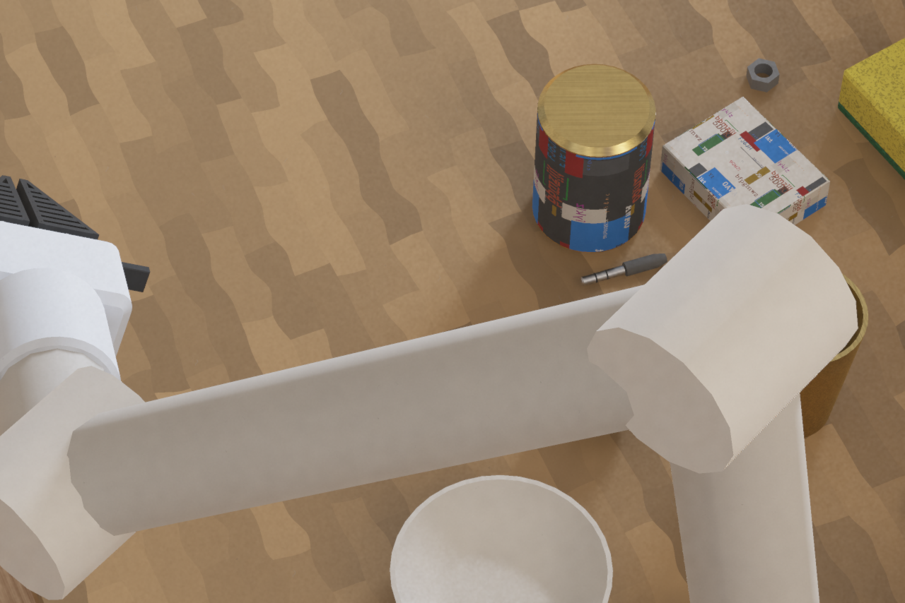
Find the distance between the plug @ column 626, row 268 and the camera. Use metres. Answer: about 2.00 m
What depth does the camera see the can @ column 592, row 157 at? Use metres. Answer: about 1.93 m
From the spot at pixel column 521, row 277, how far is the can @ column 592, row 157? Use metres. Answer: about 0.11 m
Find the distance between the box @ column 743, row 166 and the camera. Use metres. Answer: about 2.02 m
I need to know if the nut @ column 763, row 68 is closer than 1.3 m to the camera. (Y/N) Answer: N
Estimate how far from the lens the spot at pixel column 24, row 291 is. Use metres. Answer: about 1.50 m
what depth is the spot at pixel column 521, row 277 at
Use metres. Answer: about 2.00 m
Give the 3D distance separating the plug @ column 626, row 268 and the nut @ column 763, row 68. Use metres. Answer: about 0.20 m
